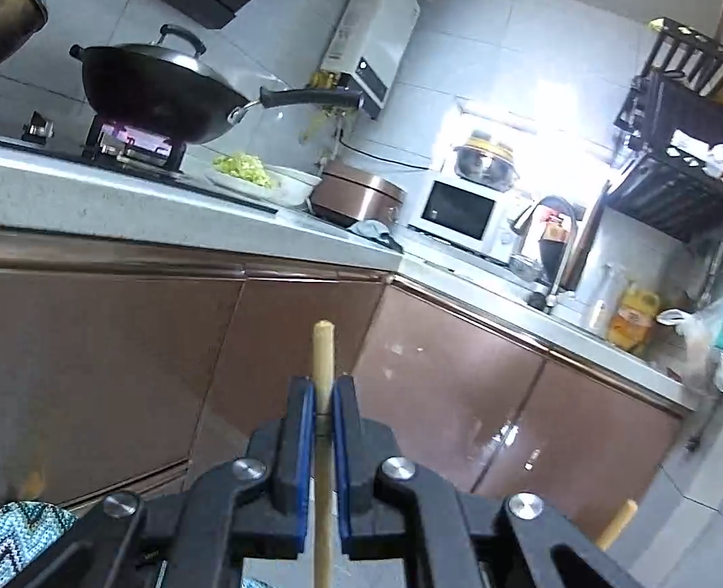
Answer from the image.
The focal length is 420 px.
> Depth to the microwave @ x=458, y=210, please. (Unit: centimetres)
Approximately 152.1cm.
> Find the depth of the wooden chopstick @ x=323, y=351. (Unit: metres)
About 0.124m from the camera.
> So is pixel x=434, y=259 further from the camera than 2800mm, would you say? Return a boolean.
False
